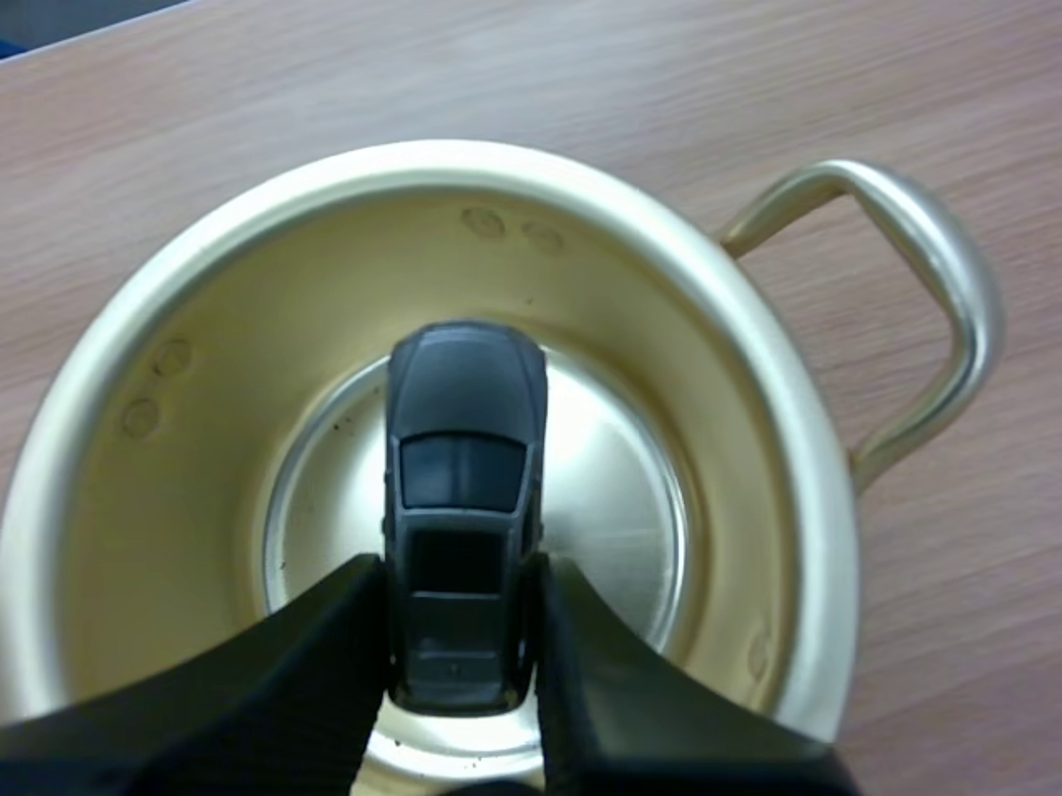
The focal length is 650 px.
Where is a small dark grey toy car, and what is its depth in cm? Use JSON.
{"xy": [465, 496], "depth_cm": 9.7}
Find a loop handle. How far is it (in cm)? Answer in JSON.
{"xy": [928, 315], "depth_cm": 18.2}
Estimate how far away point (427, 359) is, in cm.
9.9
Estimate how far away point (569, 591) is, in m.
0.098
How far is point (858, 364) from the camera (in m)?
0.182
